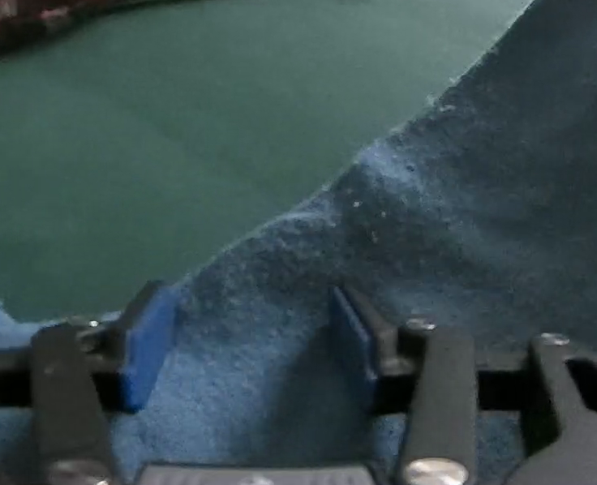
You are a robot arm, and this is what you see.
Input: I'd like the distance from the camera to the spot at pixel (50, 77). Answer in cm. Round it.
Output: It's 23 centimetres away.
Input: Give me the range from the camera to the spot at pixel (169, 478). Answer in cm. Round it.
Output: 6 centimetres.
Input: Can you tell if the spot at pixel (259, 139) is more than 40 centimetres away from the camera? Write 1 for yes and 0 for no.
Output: 0
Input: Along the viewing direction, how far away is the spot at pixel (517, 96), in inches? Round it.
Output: The camera is 7 inches from the spot at pixel (517, 96).
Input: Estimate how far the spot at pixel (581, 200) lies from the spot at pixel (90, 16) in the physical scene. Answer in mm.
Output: About 218 millimetres.
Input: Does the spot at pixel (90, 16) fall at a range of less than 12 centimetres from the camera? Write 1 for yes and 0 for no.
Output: 0
